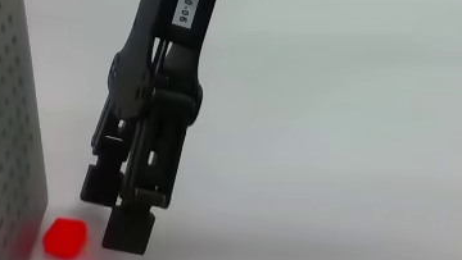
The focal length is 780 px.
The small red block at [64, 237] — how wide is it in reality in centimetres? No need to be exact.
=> 2 centimetres
